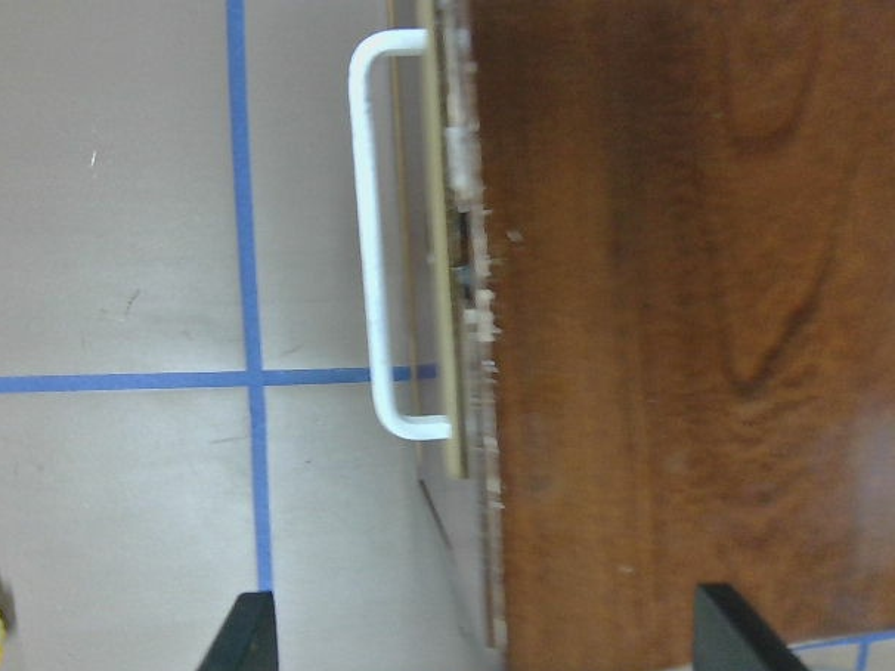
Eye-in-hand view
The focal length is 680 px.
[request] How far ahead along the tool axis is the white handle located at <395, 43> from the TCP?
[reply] 11.9 centimeters forward.
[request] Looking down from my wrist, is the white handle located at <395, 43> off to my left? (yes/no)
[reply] yes
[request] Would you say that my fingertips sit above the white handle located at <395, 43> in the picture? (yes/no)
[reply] No.
